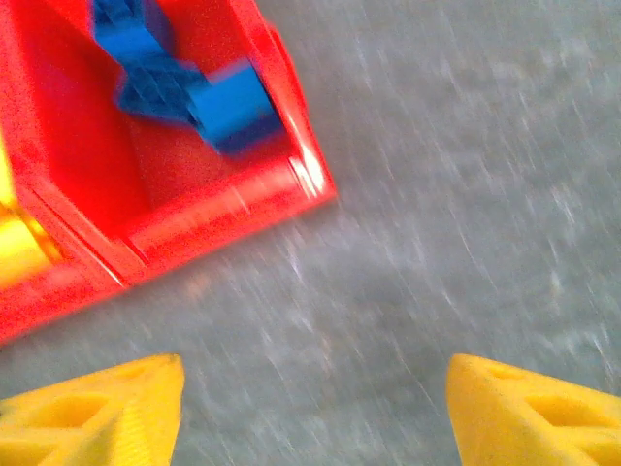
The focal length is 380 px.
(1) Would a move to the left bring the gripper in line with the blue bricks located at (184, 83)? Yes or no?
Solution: yes
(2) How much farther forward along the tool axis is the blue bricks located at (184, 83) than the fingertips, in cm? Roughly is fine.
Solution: Estimated 17 cm.
